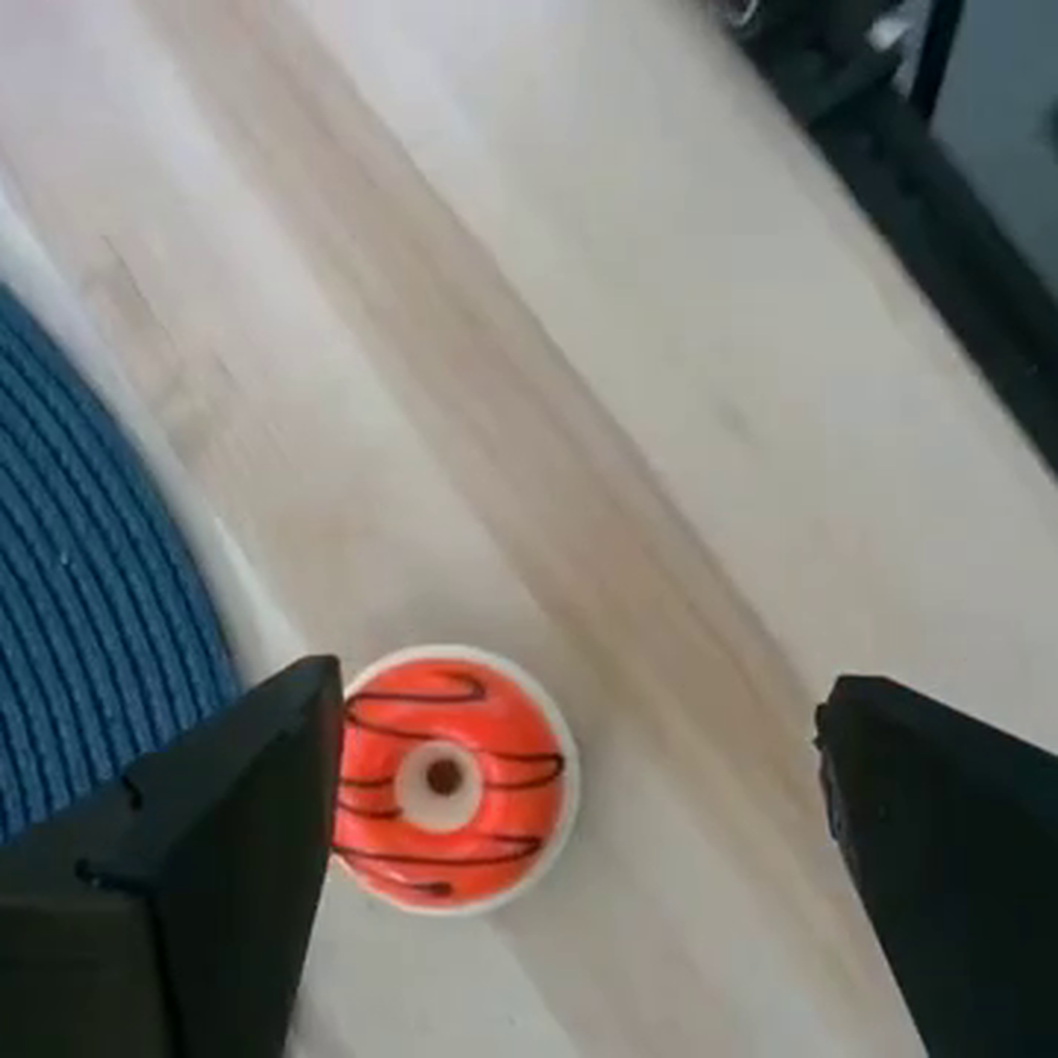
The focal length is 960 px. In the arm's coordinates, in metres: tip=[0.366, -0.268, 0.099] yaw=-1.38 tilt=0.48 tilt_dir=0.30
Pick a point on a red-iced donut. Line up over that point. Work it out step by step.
Red-iced donut: at (448, 780)
Going straight down, the gripper lands at: (581, 689)
Gap right in the image ≈ -0.024 m
Gap up in the image ≈ -0.016 m
Image right, in the arm's axes = (cos(yaw), sin(yaw)) = (cos(-1.38), sin(-1.38)) = (0.190, -0.982)
Image up, in the arm's axes = (-sin(yaw), cos(yaw)) = (0.982, 0.190)
Move = gap right · image right + gap up · image up = -0.024 · (0.190, -0.982) + (-0.016) · (0.982, 0.190) = (-0.020, 0.021) m
Target = tip + move = (0.366, -0.268) + (-0.020, 0.021) = (0.346, -0.247) m
Distance to move = √((-0.020)² + 0.021²) = 0.029 m
Lined up to begin with (within 0.02 m)? 0.029 ≥ 0.02, so no
